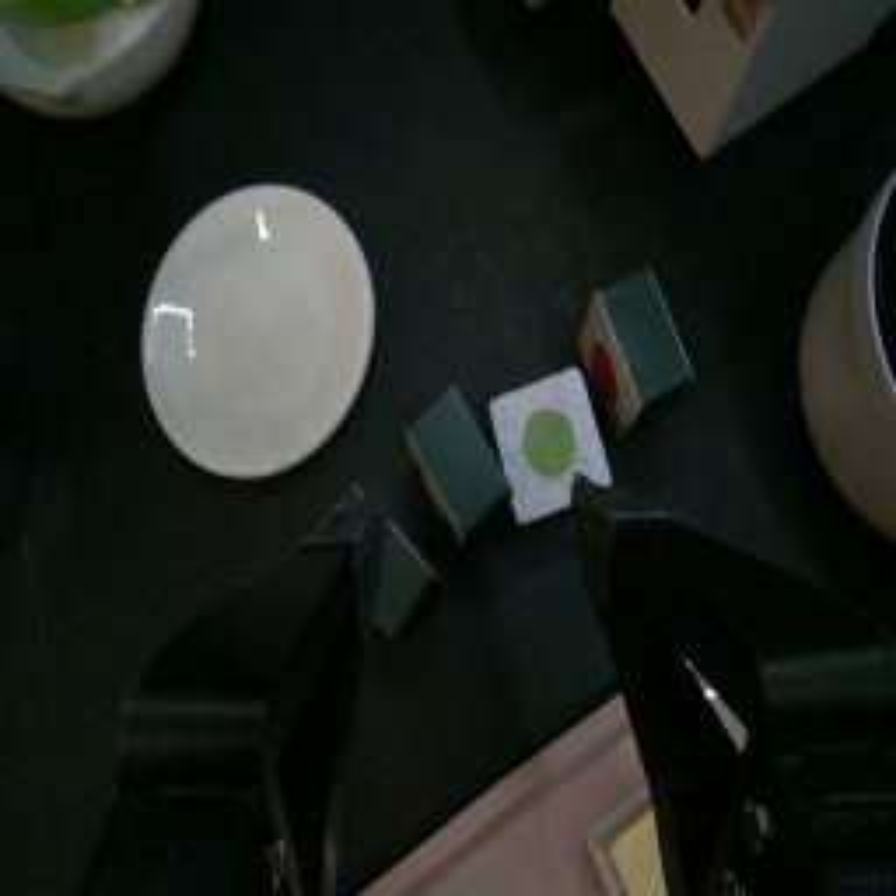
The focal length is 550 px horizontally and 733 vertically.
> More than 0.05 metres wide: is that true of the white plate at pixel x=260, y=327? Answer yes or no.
Yes
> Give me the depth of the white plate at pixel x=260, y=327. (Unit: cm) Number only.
23
